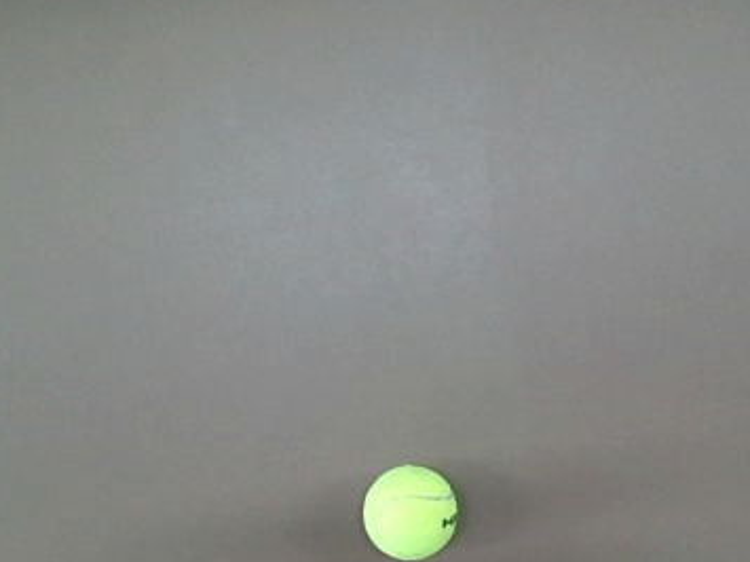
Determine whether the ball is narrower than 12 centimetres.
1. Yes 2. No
1
